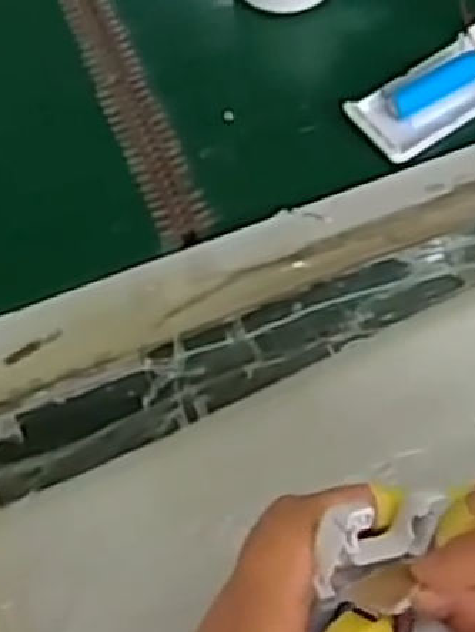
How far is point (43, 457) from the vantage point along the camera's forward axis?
437 mm

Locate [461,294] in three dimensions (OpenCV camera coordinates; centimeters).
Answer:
(10.1, -1.0, 45.4)

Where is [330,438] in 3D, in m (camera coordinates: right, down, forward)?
(0.039, 0.051, 0.421)

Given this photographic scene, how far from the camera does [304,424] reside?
16.75 inches

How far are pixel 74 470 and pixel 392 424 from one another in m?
0.136

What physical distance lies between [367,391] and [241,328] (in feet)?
0.218

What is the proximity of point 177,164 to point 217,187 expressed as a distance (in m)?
0.024

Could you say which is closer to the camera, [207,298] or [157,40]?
[207,298]

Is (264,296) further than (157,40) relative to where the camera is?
No

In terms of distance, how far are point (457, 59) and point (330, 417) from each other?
0.667 feet

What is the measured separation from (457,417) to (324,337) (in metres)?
0.071

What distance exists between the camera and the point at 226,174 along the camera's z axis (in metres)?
0.506

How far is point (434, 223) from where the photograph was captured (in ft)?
1.551

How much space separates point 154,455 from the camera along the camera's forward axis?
0.431 m

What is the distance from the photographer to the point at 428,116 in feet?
1.668

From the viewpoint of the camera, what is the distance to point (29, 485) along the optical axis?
0.428 m

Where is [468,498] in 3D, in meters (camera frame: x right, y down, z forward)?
(0.070, 0.055, 0.299)

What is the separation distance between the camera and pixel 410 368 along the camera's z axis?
0.432 metres

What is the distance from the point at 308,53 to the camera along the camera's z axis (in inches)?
22.50

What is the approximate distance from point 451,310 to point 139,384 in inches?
5.61
